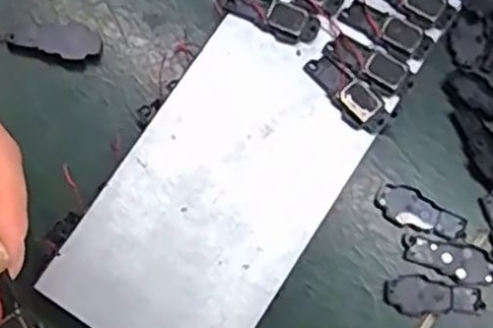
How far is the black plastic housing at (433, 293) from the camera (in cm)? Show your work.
Opposite edges: (383, 295), (481, 295)
True size ≈ 4.0 cm
Size in the image = 481 - 383 = 98 px
Focal length ≈ 670 px
Depth = focal length · true size / size in the image = 670 · 4.0 / 98 = 27.3 cm
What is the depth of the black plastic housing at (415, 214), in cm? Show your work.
Opposite edges: (374, 199), (467, 222)
True size ≈ 4.0 cm
Size in the image = √((467 - 374)² + (222 - 199)²) = 96 px
Depth = focal length · true size / size in the image = 670 · 4.0 / 96 = 27.9 cm
